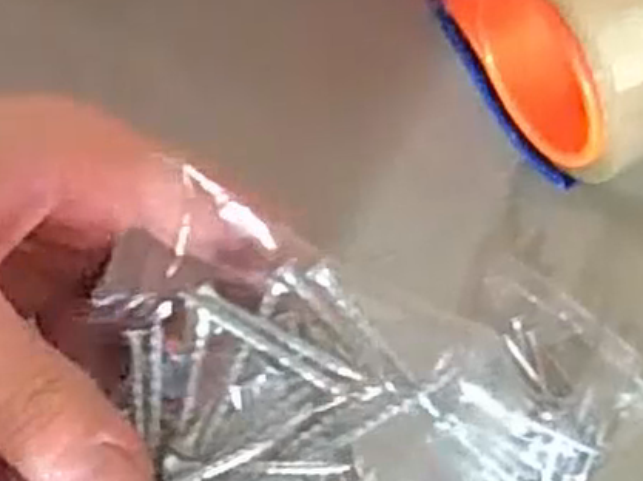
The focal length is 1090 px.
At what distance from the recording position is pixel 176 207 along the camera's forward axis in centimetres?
23.0

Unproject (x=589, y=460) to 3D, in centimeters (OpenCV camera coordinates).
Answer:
(10.3, 8.4, 42.7)

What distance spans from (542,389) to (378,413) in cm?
21.8

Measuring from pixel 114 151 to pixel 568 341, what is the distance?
0.252 m

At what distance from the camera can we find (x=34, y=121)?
22.6 centimetres

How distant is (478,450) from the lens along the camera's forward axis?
429 mm

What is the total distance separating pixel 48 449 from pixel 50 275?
0.056 m

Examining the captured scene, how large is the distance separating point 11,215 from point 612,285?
30.1cm

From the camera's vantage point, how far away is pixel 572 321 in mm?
431

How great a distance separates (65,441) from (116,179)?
0.054m

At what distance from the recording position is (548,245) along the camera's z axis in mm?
458

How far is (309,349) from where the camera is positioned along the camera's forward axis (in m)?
0.226

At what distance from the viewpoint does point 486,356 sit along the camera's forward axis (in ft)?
1.429

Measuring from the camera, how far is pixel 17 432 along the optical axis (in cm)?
21.3

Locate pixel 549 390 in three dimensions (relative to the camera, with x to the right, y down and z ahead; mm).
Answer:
(88, 58, 426)

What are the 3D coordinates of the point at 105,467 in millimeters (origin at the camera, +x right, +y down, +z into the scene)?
(-44, 46, 219)

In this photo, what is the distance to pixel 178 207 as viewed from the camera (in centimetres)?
23.0

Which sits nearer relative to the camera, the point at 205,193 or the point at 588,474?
the point at 205,193

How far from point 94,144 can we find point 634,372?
272 millimetres

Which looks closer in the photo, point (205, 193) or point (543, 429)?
point (205, 193)
